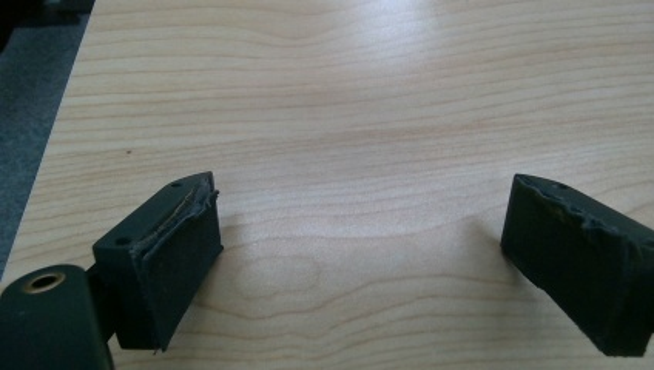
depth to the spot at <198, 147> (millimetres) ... 114
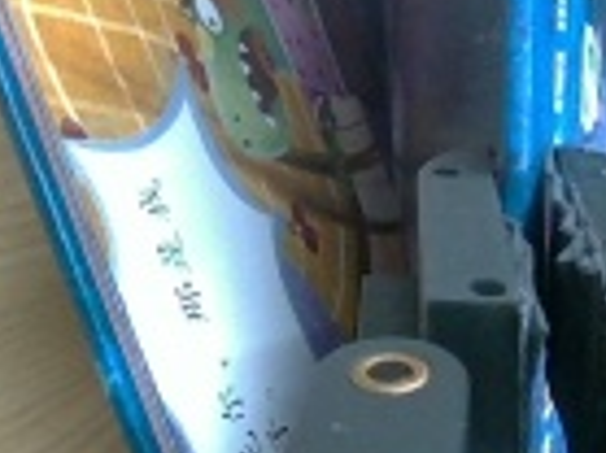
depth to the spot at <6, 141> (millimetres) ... 216
